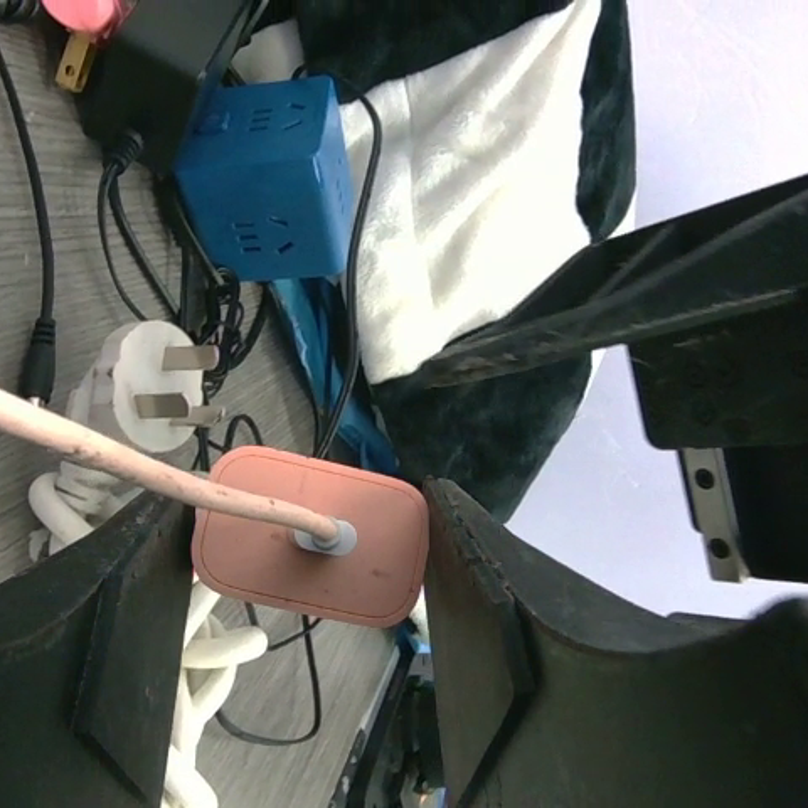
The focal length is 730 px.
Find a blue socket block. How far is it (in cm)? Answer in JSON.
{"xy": [260, 169], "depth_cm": 27.1}
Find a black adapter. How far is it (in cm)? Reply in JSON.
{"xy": [160, 66], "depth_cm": 22.4}
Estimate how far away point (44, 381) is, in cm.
20.3
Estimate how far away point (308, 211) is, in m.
0.28
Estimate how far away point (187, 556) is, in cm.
13.2
